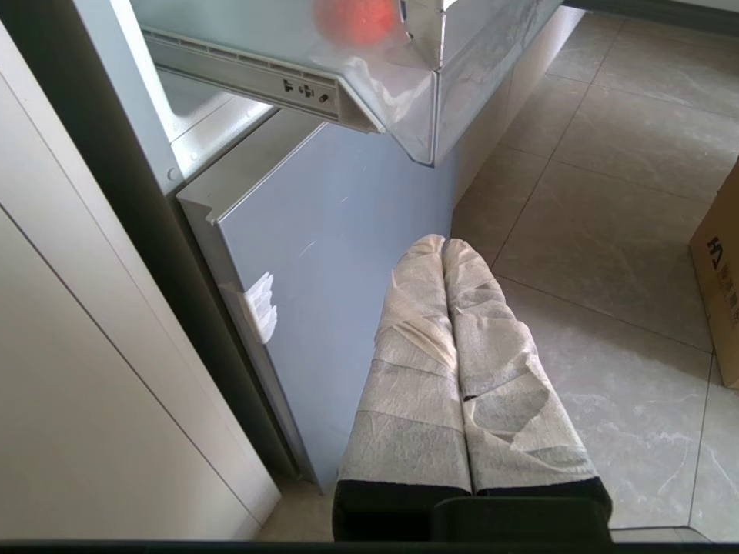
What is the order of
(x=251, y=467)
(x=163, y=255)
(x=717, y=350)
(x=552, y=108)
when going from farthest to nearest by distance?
(x=552, y=108) > (x=717, y=350) > (x=251, y=467) > (x=163, y=255)

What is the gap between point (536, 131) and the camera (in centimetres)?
182.4

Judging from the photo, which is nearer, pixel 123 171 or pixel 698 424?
pixel 123 171

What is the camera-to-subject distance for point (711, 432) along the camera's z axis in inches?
42.57

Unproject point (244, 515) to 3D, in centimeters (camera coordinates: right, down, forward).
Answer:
(-21.4, 41.0, 88.2)

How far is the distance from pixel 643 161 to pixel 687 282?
21.75 inches

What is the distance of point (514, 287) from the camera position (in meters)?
1.37

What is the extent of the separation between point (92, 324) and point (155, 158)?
0.15m

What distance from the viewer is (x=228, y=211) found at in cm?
43.0

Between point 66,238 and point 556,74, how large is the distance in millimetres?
2093

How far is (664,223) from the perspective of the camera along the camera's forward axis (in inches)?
59.34

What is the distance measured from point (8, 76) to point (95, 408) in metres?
0.29

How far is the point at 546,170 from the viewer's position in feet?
5.52

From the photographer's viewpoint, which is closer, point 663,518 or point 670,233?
point 663,518

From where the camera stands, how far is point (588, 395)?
1.15m

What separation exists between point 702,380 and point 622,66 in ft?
4.98

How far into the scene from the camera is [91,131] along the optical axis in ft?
1.31

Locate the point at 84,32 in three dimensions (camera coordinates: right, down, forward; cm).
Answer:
(-18.1, -15.6, 33.4)

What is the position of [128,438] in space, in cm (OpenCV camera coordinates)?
(-24.9, 16.7, 53.7)

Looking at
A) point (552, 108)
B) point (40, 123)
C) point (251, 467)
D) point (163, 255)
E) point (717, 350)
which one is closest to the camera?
point (40, 123)

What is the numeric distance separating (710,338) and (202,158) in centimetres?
129.3

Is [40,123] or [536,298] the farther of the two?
[536,298]

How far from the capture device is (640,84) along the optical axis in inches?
79.65
